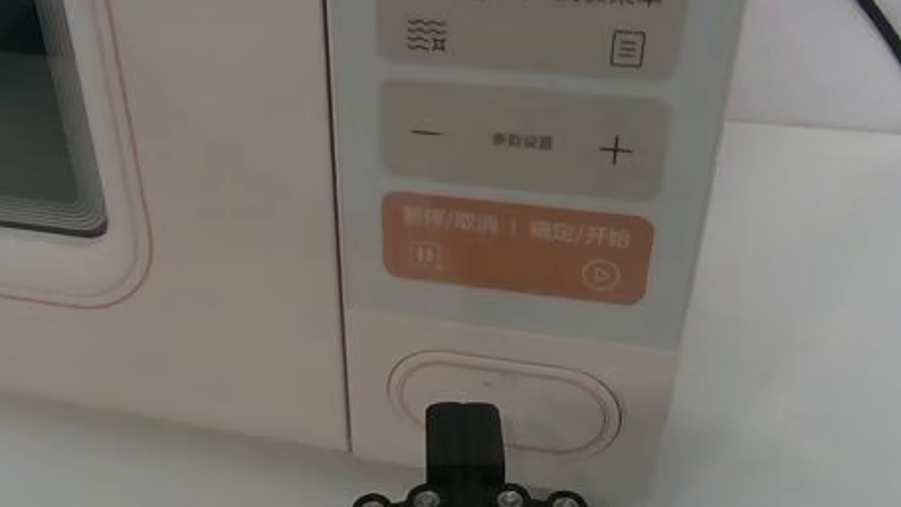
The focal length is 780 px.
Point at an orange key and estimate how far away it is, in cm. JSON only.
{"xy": [515, 248], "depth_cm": 17.1}
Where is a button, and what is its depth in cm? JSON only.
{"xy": [553, 393], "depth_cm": 18.8}
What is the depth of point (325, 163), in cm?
17.2
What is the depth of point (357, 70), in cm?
16.0
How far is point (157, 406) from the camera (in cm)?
22.4
